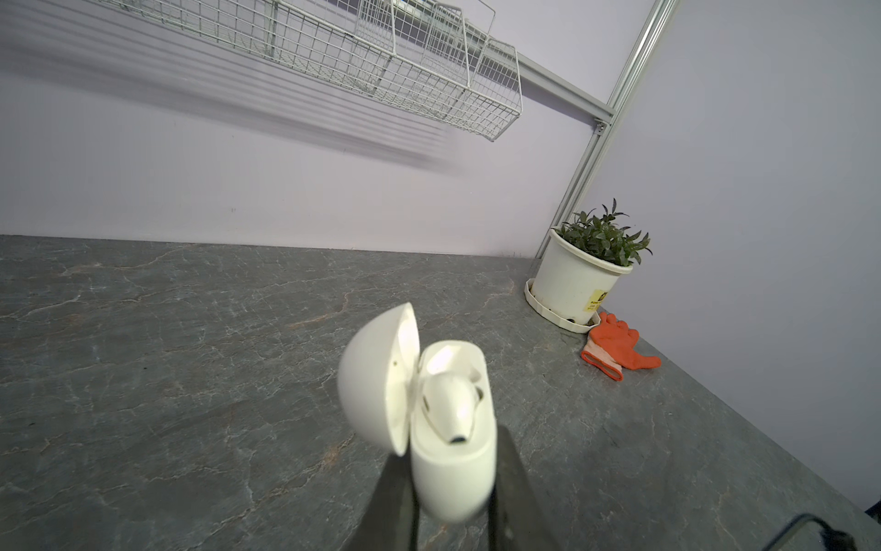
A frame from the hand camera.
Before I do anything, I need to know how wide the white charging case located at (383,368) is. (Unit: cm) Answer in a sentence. The real-world width of the white charging case located at (383,368) is close to 3.3 cm.
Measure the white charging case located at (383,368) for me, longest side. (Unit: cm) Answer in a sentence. The real-world length of the white charging case located at (383,368) comes to approximately 4.7 cm.
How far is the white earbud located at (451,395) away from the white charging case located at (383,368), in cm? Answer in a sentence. The white earbud located at (451,395) and the white charging case located at (383,368) are 1.7 cm apart.
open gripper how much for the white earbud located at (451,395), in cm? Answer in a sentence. For the white earbud located at (451,395), the width is 1.3 cm.
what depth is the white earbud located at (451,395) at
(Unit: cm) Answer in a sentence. The distance between the lens and the white earbud located at (451,395) is 7.2 cm.
